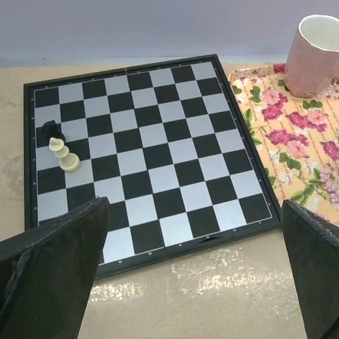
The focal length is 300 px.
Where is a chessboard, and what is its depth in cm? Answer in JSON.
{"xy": [146, 155], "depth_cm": 41.8}
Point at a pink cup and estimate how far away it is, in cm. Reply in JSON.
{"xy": [317, 47], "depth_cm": 41.0}
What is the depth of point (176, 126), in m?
0.45
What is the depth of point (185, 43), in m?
0.55
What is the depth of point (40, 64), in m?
0.53
